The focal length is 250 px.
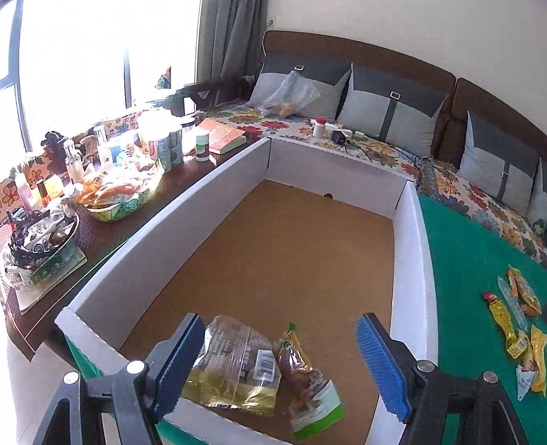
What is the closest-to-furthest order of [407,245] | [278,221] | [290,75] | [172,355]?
1. [172,355]
2. [407,245]
3. [278,221]
4. [290,75]

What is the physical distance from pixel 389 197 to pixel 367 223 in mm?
69

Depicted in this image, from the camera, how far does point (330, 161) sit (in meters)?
0.461

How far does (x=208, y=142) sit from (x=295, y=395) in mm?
737

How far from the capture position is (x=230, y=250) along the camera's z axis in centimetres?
35.5

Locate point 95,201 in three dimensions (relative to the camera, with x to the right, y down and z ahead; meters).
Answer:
(-0.394, -0.060, 0.444)

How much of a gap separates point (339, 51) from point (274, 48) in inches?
17.82

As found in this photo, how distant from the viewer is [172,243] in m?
0.278

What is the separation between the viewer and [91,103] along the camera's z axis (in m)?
1.913

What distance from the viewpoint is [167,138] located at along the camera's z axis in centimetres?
64.3

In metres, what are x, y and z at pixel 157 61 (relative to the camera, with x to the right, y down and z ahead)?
(-1.175, -1.696, 1.928)

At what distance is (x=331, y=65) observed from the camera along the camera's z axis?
1.241 meters

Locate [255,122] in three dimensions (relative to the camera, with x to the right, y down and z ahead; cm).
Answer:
(-9.0, -50.3, 116.6)

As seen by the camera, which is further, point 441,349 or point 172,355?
point 441,349

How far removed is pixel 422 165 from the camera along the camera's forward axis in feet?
3.337

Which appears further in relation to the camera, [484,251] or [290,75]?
[290,75]

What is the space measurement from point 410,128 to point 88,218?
1424 millimetres

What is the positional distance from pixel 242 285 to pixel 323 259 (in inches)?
5.09

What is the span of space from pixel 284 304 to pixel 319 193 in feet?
0.913

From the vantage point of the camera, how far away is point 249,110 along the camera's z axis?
4.511 feet

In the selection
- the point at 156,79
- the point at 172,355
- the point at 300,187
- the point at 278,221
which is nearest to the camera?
the point at 172,355

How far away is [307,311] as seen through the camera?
287 mm

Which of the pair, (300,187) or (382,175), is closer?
(382,175)
